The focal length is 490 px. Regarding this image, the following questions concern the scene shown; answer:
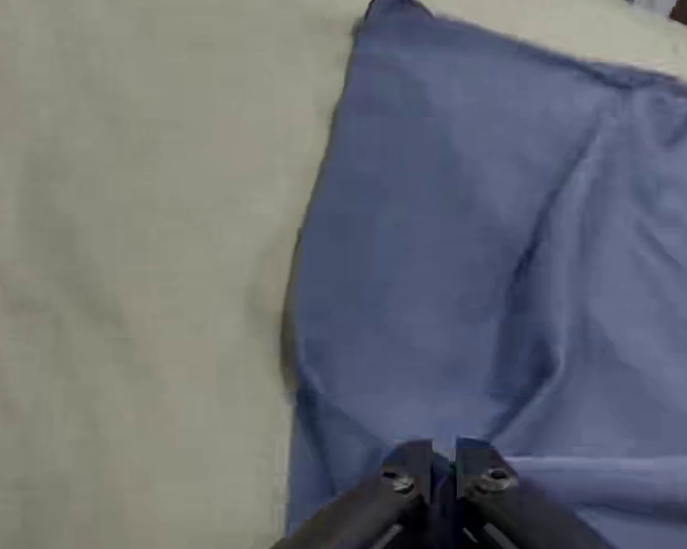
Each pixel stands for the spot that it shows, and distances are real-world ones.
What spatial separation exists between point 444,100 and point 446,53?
0.070 metres

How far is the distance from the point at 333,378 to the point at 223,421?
41 millimetres

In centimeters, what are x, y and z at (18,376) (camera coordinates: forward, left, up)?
(15.0, 11.5, -3.7)

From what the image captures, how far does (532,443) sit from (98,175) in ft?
0.711

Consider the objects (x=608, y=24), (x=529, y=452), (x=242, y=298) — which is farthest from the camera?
(x=608, y=24)

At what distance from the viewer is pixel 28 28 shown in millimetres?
291

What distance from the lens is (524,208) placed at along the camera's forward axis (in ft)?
0.794

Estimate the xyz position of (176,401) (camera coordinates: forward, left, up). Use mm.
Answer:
(159, 57, -43)

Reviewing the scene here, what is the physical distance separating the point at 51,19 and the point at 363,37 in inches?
9.60

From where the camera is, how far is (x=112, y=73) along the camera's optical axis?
26.6cm

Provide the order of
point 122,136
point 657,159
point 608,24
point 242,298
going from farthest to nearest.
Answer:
point 608,24 → point 657,159 → point 122,136 → point 242,298

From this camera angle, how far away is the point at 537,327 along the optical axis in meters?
0.191

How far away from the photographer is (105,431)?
148 mm

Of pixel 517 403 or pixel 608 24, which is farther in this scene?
pixel 608 24

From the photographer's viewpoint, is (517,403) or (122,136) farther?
(122,136)

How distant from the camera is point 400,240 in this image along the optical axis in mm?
216

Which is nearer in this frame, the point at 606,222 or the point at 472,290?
the point at 472,290

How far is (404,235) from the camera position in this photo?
0.713 ft

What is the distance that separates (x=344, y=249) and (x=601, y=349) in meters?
0.120

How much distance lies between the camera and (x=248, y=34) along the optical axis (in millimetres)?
326

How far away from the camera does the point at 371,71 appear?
0.304 meters

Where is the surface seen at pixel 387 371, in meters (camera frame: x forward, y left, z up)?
(0.176, -0.015, -0.035)

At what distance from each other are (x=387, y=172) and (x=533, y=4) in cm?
50.6
